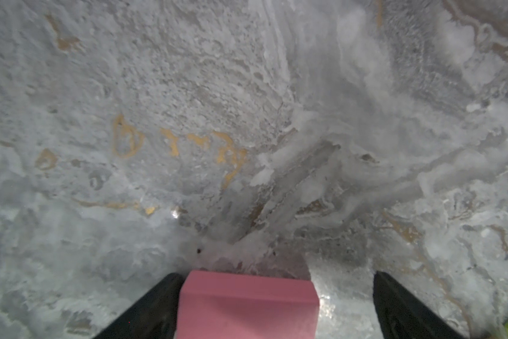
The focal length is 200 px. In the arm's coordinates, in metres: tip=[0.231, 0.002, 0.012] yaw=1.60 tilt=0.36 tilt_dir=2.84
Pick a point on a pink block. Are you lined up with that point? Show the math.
Pink block: at (242, 316)
Spot straight below the gripper: (279, 284)
Error right in the image ≈ -0.016 m
Error up in the image ≈ -0.005 m
Image right, in the arm's axes = (cos(yaw), sin(yaw)) = (cos(1.60), sin(1.60)) = (-0.029, 1.000)
Image up, in the arm's axes = (-sin(yaw), cos(yaw)) = (-1.000, -0.029)
Move = error right · image right + error up · image up = -0.016 · (-0.029, 1.000) + (-0.005) · (-1.000, -0.029) = (0.005, -0.016) m
Target = tip + move = (0.231, 0.002) + (0.005, -0.016) = (0.236, -0.014) m
Distance to move = √(0.005² + (-0.016)²) = 0.017 m
Lined up (within 0.02 m)? 0.017 < 0.02, so yes
